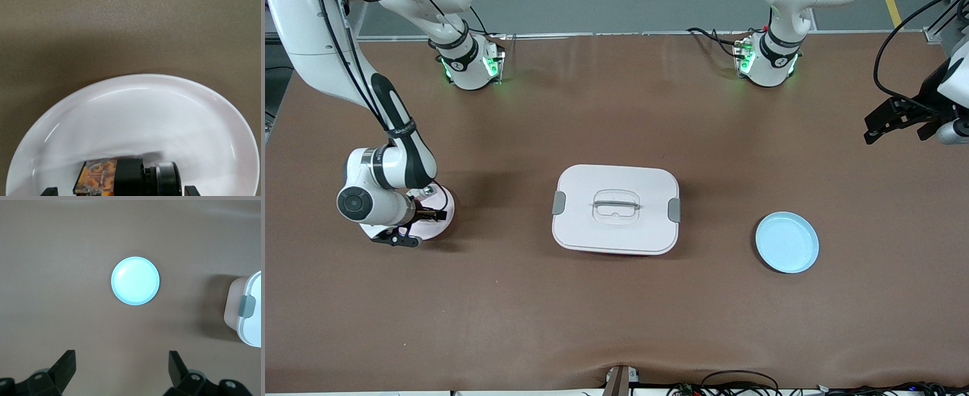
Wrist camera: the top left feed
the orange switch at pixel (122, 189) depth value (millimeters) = 127
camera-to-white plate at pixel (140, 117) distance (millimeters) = 150
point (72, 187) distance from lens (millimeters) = 160
